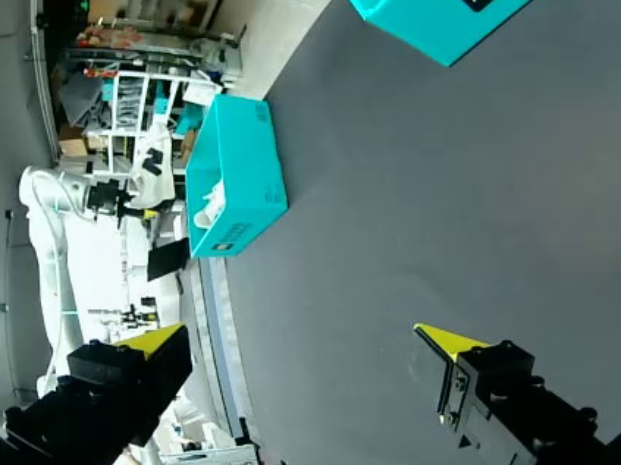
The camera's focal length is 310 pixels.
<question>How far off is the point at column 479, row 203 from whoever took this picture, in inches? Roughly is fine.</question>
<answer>Around 12in.</answer>
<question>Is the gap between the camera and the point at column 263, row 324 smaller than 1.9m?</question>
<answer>Yes.</answer>
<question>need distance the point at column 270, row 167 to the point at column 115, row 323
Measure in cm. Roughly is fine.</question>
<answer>Around 149cm.</answer>
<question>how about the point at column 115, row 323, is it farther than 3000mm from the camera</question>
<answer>No.</answer>
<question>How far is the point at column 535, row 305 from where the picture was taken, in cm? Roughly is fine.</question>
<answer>Around 25cm.</answer>
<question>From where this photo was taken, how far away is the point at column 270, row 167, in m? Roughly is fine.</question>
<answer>Around 0.66m.</answer>
